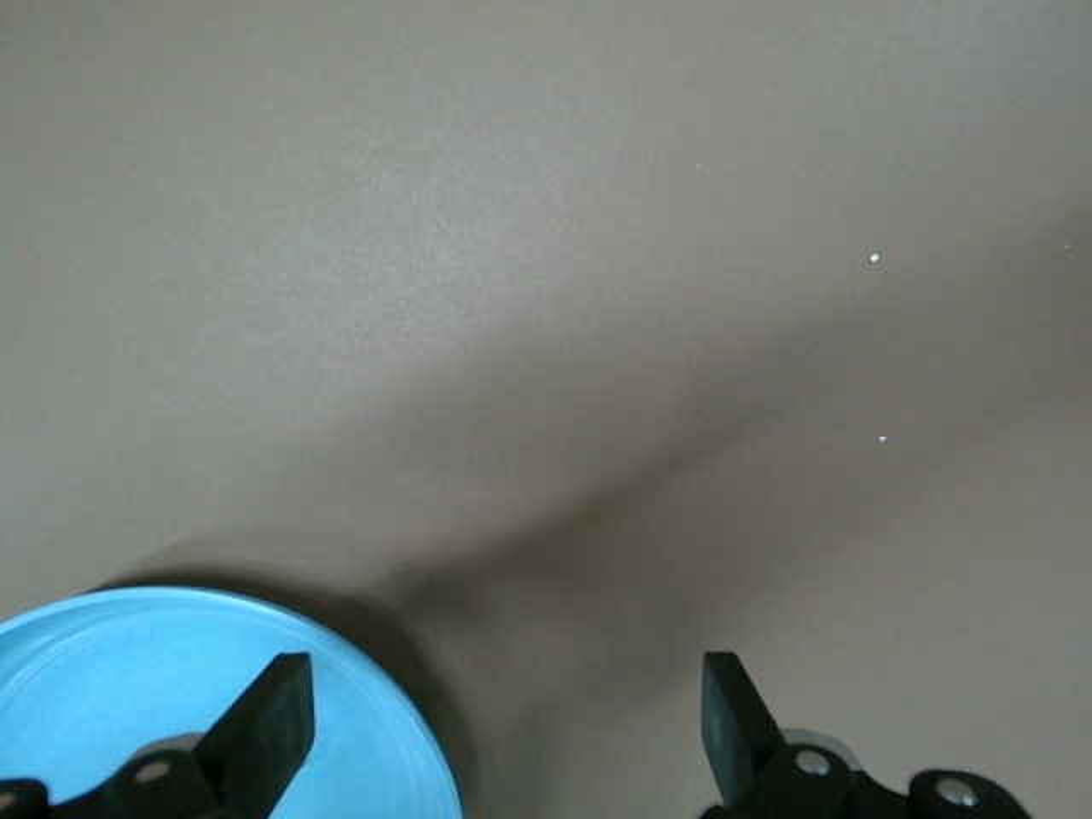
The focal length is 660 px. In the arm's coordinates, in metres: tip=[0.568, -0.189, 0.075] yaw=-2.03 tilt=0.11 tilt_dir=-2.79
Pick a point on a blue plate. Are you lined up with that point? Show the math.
Blue plate: at (108, 673)
Going straight down, the gripper lands at: (505, 548)
Offset right in the picture ≈ -0.141 m
Offset up in the picture ≈ -0.034 m
Picture right, in the arm's axes = (cos(yaw), sin(yaw)) = (cos(-2.03), sin(-2.03)) = (-0.443, -0.896)
Picture up, in the arm's axes = (-sin(yaw), cos(yaw)) = (0.896, -0.443)
Move = offset right × picture right + offset up × picture up = -0.141 × (-0.443, -0.896) + (-0.034) × (0.896, -0.443) = (0.032, 0.141) m
Target = tip + move = (0.568, -0.189) + (0.032, 0.141) = (0.600, -0.048) m
Length of the move = √(0.032² + 0.141²) = 0.145 m
Lined up (within 0.02 m)? 0.145 ≥ 0.02, so no
